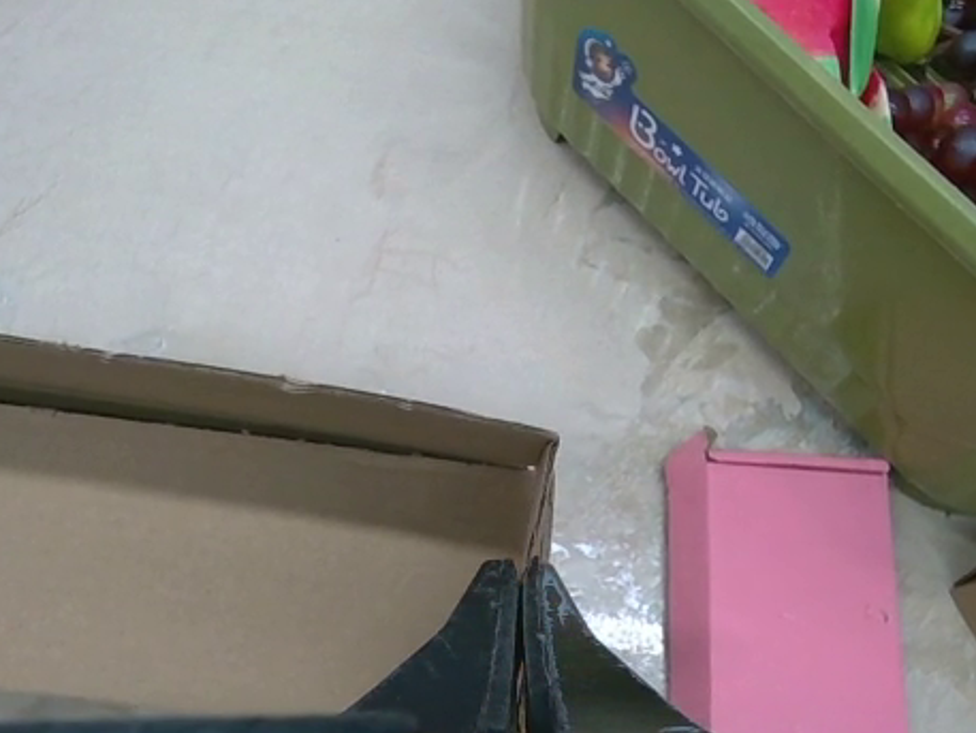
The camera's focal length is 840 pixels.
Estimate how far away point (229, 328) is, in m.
0.387
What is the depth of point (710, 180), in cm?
32.2
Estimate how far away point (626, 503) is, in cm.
37.6
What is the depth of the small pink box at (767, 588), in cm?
34.6
